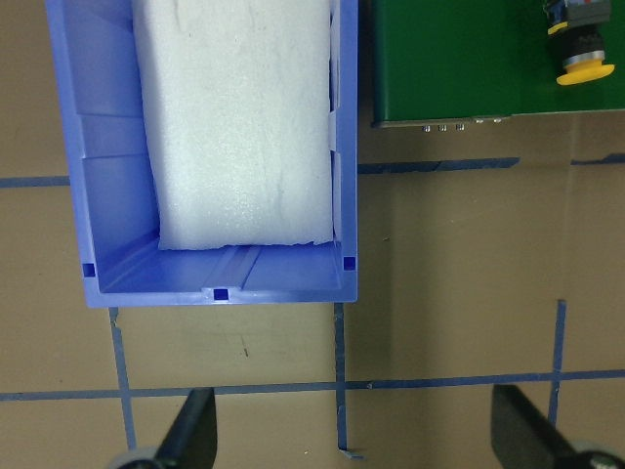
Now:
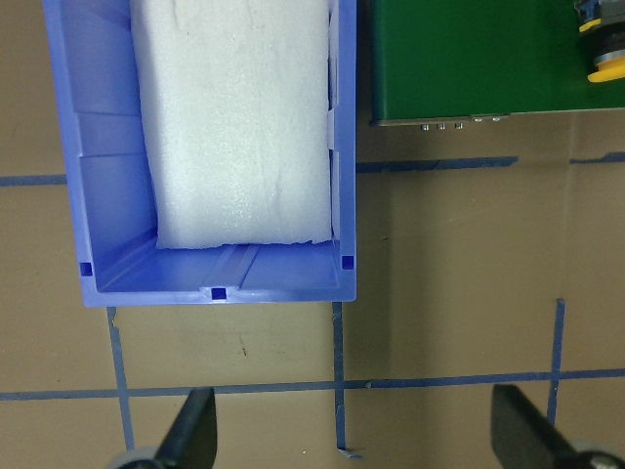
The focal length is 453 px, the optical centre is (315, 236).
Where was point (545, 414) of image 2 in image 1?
[546, 415]
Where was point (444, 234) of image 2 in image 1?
[446, 235]
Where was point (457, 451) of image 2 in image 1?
[458, 452]
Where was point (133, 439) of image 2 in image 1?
[134, 439]
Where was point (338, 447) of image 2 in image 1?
[339, 447]
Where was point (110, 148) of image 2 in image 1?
[113, 149]
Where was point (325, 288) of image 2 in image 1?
[327, 289]
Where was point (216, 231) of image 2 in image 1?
[218, 232]
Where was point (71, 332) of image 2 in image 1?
[73, 333]
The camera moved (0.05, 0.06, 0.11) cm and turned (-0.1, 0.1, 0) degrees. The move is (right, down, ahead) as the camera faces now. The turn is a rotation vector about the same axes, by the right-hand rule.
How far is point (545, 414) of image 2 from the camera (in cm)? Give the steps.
Same point in image 1: (546, 415)
Lens distortion: small
Corrected for the turn = (546, 415) rotated by (0.1, -0.1, 0) degrees = (545, 414)
Parallax in x = 545 - 545 = 0 px, too small to triangulate
Depth ≈ 51.8 cm
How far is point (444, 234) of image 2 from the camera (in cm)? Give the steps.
Same point in image 1: (446, 235)
Lens distortion: small
Corrected for the turn = (446, 235) rotated by (0.1, -0.1, 0) degrees = (445, 234)
Parallax in x = 445 - 444 = 1 px, too small to triangulate
Depth ≈ 47.0 cm
